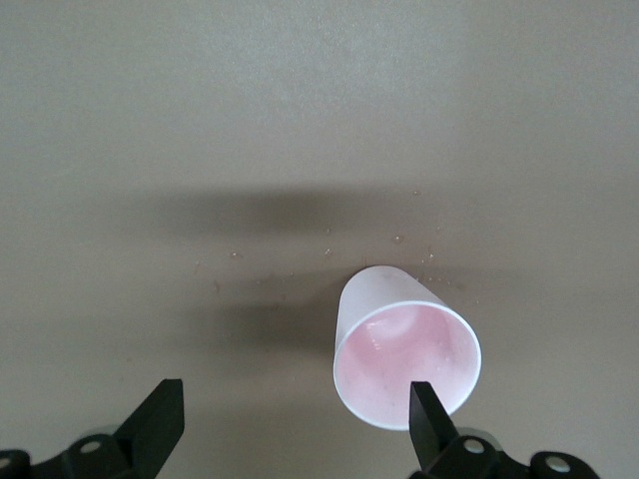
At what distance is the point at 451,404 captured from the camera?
215 millimetres

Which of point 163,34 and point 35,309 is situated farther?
point 35,309

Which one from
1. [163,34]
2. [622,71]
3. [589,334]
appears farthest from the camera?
[589,334]

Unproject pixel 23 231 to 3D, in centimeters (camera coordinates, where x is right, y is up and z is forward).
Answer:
(-19.3, 0.8, 24.8)

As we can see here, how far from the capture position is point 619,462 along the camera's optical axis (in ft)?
1.083

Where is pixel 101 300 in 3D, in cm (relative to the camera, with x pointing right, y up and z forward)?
(-15.2, -3.9, 26.4)

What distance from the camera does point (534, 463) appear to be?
0.319 ft

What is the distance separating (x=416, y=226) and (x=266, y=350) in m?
0.140

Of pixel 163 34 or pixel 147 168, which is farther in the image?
pixel 147 168

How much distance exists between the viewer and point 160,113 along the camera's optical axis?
0.762ft

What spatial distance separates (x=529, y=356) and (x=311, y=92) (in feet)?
0.828

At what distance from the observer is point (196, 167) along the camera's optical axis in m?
0.242

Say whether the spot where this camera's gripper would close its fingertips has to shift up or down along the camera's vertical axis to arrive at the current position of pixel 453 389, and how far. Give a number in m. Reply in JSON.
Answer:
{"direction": "down", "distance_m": 0.021}

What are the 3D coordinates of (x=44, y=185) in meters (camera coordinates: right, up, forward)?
(-0.174, 0.037, 0.240)

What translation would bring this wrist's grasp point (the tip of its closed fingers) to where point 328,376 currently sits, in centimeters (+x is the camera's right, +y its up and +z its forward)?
(1.5, -3.8, 12.7)

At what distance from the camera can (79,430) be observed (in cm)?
29.2

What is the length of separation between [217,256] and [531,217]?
0.216 meters

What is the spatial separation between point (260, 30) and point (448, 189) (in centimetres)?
15.2

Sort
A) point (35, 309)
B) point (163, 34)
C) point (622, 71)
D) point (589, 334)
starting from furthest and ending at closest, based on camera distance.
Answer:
point (589, 334)
point (35, 309)
point (622, 71)
point (163, 34)

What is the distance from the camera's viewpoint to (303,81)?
23.2 cm

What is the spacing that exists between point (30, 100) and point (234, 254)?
0.150 meters

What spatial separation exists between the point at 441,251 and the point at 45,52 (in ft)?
0.891

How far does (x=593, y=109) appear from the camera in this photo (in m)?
0.246

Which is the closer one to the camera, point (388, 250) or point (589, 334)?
point (388, 250)

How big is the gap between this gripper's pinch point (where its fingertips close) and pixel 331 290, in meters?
0.113

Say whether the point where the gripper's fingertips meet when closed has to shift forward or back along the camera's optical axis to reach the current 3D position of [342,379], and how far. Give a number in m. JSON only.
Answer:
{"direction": "forward", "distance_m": 0.051}

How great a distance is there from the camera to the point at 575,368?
301 mm
